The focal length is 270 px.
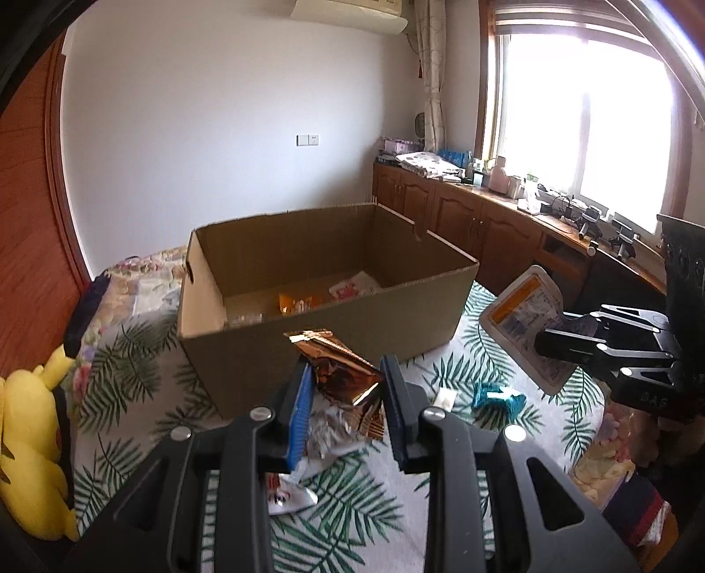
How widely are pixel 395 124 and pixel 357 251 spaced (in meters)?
2.12

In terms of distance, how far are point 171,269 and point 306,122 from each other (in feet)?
4.83

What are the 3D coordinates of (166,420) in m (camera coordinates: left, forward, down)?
(0.201, 0.221, 0.140)

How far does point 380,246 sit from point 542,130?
172.4 cm

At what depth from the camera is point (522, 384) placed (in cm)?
28.8

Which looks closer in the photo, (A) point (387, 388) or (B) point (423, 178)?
(A) point (387, 388)

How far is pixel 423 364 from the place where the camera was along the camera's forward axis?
0.32m

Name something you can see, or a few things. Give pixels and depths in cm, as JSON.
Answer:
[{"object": "small white sachet", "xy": [444, 398], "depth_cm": 26.3}, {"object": "cardboard box", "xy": [326, 309], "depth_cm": 20.9}, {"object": "leaf-print bedspread", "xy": [132, 375], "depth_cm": 25.8}, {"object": "orange packet", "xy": [298, 302], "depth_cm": 38.5}, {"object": "crinkled copper foil snack packet", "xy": [339, 375], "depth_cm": 11.1}, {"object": "white-and-pink packet", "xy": [355, 284], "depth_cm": 44.5}]

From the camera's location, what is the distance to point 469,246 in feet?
4.93

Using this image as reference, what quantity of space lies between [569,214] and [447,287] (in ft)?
4.76

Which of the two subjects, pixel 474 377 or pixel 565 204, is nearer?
pixel 474 377

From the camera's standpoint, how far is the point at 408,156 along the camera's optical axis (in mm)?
1771

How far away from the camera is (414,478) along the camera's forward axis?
0.20 m

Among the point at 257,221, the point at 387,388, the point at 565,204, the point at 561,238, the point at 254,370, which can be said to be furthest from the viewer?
the point at 565,204

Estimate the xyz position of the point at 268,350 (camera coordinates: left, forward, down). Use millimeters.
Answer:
(66, 207, 46)

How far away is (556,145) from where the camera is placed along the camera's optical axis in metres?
1.15

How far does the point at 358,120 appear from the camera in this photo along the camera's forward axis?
1886mm

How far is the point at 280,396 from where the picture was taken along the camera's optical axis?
9.1cm
